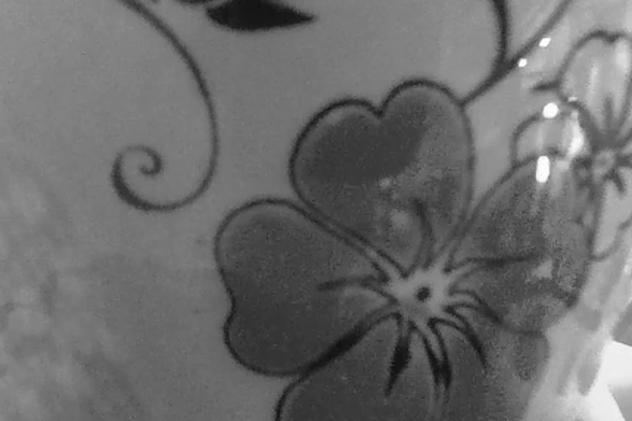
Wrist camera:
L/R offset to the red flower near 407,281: 1.4 cm right.
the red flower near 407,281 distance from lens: 5.0 cm.
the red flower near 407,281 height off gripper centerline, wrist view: 3.8 cm up.
